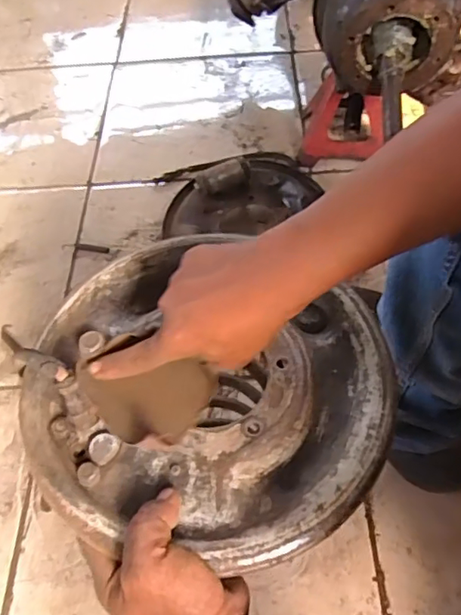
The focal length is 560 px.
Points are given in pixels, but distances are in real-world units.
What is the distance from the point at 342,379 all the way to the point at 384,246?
0.14 metres

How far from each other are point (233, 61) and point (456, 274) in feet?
3.04

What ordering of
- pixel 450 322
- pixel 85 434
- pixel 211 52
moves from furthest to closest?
pixel 211 52
pixel 450 322
pixel 85 434

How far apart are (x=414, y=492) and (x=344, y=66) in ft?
1.75

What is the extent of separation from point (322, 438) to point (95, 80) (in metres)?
1.03

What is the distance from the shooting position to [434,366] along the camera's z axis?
22.11 inches

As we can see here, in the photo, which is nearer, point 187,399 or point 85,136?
point 187,399

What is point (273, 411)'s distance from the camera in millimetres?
410

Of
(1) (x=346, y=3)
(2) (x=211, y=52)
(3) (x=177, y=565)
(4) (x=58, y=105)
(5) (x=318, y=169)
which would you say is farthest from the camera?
(2) (x=211, y=52)

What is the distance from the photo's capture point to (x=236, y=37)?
127.3 cm

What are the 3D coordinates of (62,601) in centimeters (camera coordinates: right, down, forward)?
(-18.2, 31.8, 62.9)

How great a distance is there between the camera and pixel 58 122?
108.9 centimetres

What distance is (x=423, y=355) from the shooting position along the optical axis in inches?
22.16

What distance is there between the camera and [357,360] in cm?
43.5

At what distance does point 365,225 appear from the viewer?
1.060 ft

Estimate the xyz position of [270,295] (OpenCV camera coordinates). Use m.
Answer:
(0.026, -0.008, 0.354)

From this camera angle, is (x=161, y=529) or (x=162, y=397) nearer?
(x=161, y=529)

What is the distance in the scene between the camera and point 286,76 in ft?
3.82

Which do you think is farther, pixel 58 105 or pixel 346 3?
pixel 58 105

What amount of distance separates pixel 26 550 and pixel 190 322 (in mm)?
449

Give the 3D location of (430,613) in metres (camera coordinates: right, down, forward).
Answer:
(0.209, 0.319, 0.609)

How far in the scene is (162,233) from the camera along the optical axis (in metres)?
0.93

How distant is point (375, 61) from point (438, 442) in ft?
1.55
